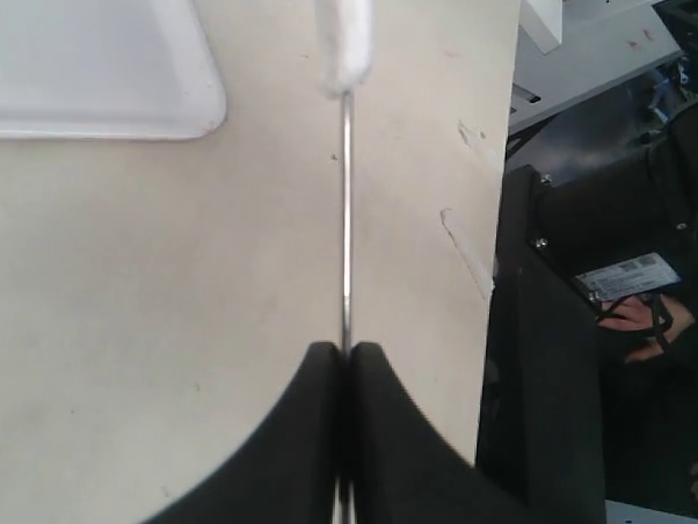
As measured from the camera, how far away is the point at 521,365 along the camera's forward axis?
0.381 meters

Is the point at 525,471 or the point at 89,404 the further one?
the point at 525,471

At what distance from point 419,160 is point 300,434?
33.8 centimetres

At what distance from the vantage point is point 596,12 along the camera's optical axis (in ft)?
4.442

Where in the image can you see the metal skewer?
(346, 220)

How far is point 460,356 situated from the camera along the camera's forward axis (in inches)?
14.00

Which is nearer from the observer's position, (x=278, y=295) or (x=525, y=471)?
(x=278, y=295)

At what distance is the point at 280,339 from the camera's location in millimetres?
269

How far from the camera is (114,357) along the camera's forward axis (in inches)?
8.46

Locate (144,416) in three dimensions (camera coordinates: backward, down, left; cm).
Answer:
(-21.6, 5.7, 7.6)

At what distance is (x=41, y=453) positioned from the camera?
0.190 m

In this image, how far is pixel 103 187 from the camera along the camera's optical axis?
234 millimetres

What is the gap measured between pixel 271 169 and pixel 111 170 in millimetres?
86

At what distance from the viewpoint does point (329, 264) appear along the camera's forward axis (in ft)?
1.004

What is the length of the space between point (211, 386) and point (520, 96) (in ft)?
4.865

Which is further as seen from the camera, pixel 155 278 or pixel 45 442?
pixel 155 278

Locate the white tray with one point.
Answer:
[111, 93]

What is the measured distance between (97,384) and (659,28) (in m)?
1.521

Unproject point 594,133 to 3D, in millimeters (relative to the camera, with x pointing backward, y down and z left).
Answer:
(-3281, -736, -1404)
